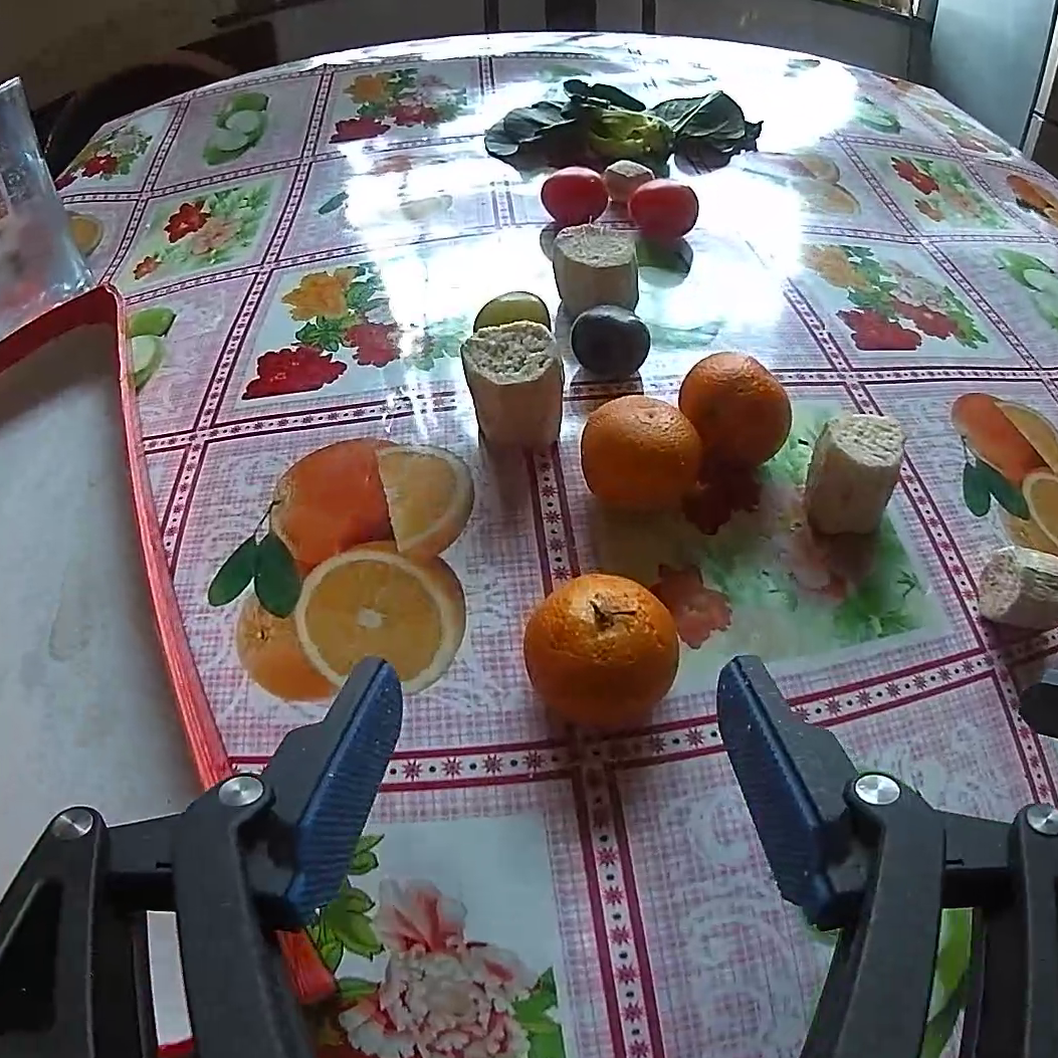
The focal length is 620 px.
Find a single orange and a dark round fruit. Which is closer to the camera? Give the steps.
Single orange: pixel (601, 648), depth ≈ 12.5 cm
Dark round fruit: pixel (609, 341), depth ≈ 20.4 cm
Comparison: 12.5 < 20.4
Answer: single orange
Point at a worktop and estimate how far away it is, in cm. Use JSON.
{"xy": [889, 180], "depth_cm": 33.9}
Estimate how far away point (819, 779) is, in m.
0.076
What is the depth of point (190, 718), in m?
0.109
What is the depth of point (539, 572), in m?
0.168
